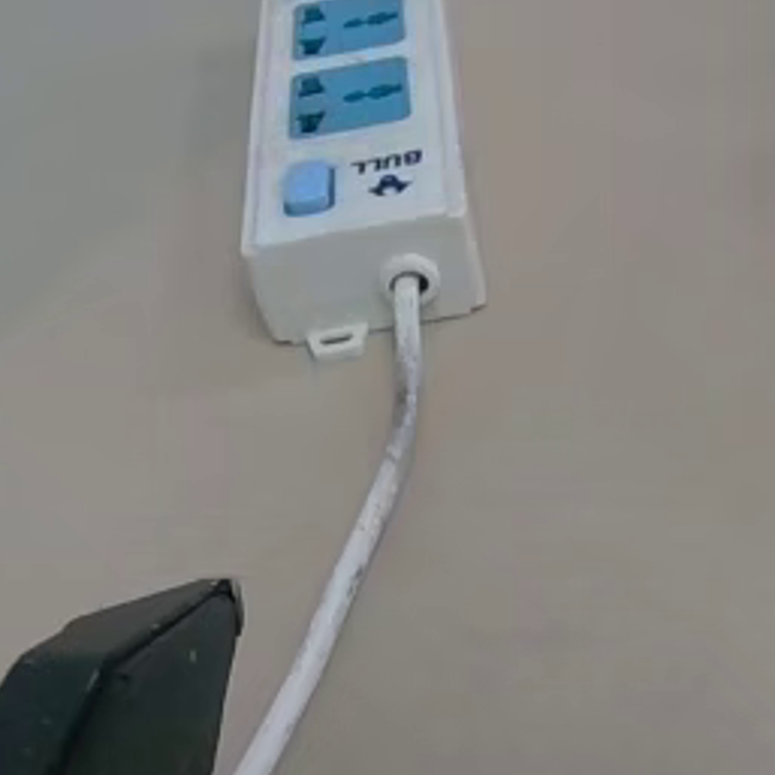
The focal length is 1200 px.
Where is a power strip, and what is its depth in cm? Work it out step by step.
Location: (354, 182)
Endpoints: (250, 150), (456, 122)
Span in pixels = √((456 − 250)² + (150 − 122)²) = 208 px
Physical span ≈ 5.3 cm
Distance from the camera = focal length × physical span / span in pixels = 1200 × 5.3 / 208 = 30.6 cm
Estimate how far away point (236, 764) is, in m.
0.230
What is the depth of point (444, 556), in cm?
25.4
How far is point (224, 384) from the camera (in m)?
0.296
